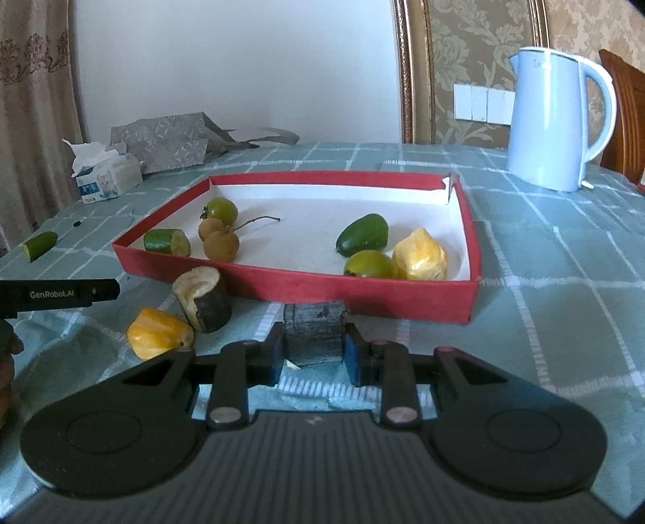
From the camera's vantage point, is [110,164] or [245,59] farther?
[245,59]

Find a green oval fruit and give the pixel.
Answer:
(363, 235)

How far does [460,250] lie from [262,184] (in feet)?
0.835

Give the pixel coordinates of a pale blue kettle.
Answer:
(556, 121)

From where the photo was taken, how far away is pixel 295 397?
14.6 centimetres

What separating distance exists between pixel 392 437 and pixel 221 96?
0.964m

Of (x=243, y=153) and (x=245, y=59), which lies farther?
(x=245, y=59)

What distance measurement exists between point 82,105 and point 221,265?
1342mm

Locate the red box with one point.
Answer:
(281, 287)

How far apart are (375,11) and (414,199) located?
64.2cm

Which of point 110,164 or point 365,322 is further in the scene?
point 110,164

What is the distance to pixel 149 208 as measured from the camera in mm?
423

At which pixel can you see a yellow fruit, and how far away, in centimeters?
(421, 255), 19.6 centimeters

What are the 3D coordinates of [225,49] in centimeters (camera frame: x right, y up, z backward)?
(-26.1, 61.9, -71.8)

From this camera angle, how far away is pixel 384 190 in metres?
0.330

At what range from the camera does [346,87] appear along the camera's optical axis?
2.375 ft

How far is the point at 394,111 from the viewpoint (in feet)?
2.393

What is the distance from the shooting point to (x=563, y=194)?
1.130ft

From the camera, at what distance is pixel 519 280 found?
201 mm

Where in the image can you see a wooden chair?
(626,116)

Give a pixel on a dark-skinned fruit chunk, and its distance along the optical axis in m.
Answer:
[314, 332], 0.128 m

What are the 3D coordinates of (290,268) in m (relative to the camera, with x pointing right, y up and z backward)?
(-0.018, -0.010, -0.247)

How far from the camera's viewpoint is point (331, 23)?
0.632m
